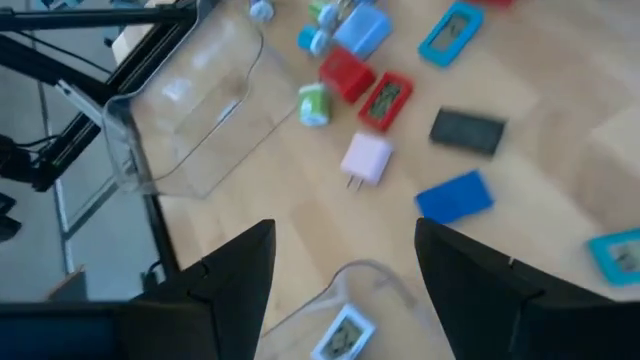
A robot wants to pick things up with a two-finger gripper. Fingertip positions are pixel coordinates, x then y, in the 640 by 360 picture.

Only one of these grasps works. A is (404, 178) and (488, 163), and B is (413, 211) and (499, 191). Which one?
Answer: B

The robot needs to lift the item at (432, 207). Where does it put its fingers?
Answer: [[441, 175], [467, 229]]

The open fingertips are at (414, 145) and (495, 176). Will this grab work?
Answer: No

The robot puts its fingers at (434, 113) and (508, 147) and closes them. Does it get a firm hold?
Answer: Yes

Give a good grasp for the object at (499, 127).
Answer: [[456, 160], [476, 108]]

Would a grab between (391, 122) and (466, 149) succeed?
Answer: No

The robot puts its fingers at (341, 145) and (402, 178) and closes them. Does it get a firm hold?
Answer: Yes

